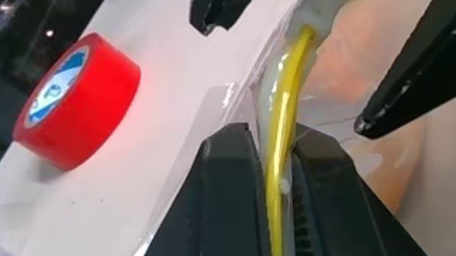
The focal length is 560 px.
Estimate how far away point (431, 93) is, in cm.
7.9
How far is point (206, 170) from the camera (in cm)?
7.5
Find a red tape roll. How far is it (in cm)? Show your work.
Location: (82, 99)
Edge pixels: (42, 156), (116, 49)
Size in pixels = sqrt((116 - 42)^2 + (156 - 49)^2) = 130 px
Real size ≈ 10.0 cm
Distance = focal length * real size / size in pixels = 560 * 10.0 / 130 = 43.1 cm
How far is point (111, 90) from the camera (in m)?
0.415
